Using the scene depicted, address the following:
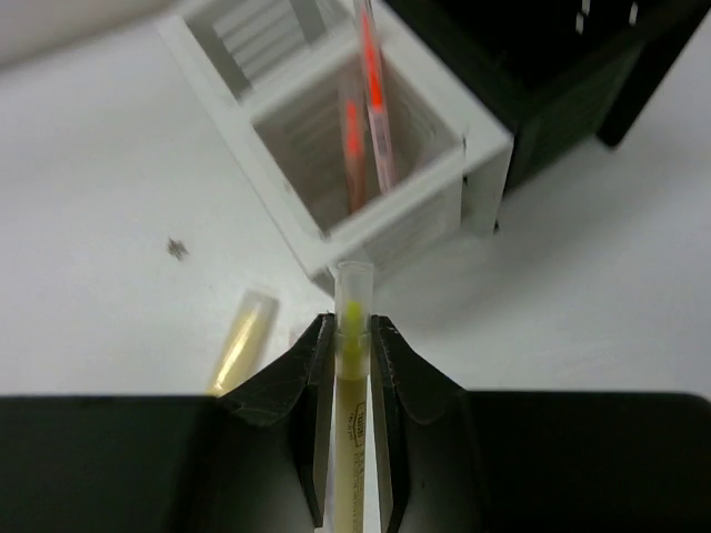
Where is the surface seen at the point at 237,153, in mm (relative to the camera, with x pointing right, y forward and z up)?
(-56, 215, 55)

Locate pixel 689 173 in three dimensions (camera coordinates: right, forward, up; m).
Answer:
(0.223, 0.286, 0.060)

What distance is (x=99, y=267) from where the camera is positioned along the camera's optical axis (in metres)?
0.38

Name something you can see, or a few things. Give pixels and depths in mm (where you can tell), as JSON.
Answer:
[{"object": "white holder", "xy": [279, 67]}, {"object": "red pencil", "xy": [374, 100], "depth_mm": 221}, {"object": "yellow marker", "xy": [352, 305], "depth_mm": 152}]

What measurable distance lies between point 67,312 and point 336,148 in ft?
0.91

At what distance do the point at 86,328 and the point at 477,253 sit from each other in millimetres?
320

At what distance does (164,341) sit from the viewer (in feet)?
1.12

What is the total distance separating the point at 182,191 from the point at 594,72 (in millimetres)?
316

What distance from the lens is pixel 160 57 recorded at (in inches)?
16.82

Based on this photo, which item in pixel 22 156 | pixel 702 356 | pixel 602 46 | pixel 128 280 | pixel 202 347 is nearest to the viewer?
pixel 602 46

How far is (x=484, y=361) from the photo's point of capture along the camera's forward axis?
284 mm

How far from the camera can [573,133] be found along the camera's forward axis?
0.858 ft

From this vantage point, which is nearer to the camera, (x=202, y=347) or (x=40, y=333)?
(x=202, y=347)

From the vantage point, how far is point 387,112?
0.777 ft

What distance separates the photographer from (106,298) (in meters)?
0.37

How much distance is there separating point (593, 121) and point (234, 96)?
0.695 feet

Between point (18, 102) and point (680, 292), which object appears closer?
point (680, 292)

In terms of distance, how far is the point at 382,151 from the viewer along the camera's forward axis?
0.23 metres
